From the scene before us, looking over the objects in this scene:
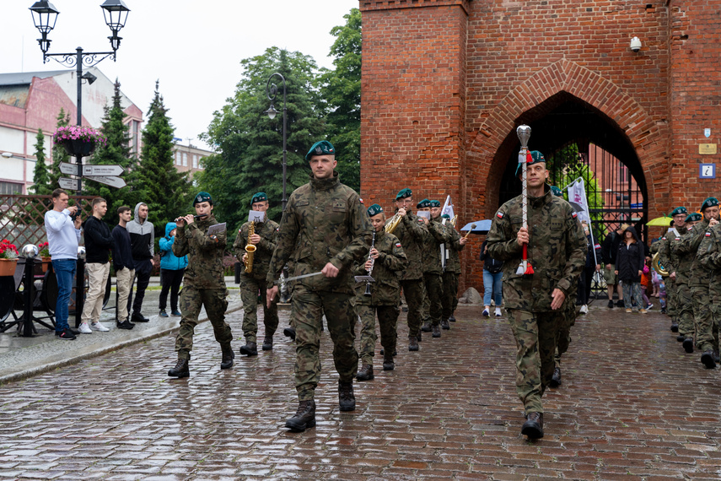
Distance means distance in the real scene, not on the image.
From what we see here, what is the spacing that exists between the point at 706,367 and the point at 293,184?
33628mm

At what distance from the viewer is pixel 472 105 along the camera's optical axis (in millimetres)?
17859

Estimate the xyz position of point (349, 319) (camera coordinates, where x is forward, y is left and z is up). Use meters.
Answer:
(6.16, 0.09, -0.66)

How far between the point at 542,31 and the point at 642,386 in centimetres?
1186

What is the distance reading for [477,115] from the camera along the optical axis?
58.4ft

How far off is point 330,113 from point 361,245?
38228 mm

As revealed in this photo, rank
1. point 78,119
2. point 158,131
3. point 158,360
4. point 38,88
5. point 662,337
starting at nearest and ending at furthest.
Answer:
point 158,360 → point 662,337 → point 78,119 → point 158,131 → point 38,88

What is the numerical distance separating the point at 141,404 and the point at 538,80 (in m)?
13.5

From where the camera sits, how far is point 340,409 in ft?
21.0

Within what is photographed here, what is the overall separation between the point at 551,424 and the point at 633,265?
35.8 feet

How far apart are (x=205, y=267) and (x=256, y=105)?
3537 cm

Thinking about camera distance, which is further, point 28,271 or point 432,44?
point 432,44

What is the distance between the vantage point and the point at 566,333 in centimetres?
653

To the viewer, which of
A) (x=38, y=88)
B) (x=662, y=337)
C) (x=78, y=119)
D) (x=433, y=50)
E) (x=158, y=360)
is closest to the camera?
(x=158, y=360)

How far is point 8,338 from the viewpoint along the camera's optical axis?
10656 mm

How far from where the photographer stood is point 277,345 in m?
10.5

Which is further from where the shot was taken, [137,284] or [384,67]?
[384,67]

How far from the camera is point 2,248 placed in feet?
34.4

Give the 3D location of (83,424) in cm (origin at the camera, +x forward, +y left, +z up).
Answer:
(590, 223, -148)

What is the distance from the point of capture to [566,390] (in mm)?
7340

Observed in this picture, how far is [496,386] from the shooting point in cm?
754

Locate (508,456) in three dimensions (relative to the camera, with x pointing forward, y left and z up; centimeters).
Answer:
(501, -101, -147)
